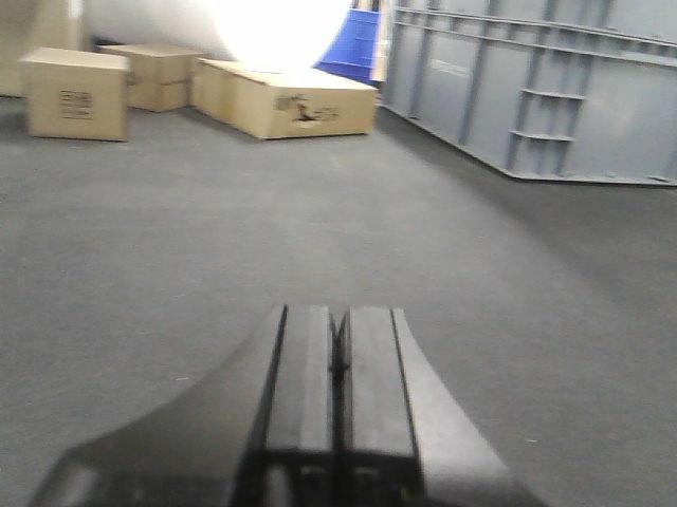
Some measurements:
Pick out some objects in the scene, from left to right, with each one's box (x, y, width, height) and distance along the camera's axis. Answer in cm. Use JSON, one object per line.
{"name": "brown cardboard box", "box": [21, 48, 108, 92], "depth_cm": 66.6}
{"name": "white cylinder", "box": [89, 0, 262, 70], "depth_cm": 103.4}
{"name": "brown cardboard box", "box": [100, 44, 107, 68], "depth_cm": 88.6}
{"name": "brown cardboard box", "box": [191, 59, 186, 80], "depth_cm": 86.2}
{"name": "blue plastic crate", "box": [316, 10, 64, 73], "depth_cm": 144.5}
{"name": "gray metal container", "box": [384, 0, 293, 185], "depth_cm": 75.1}

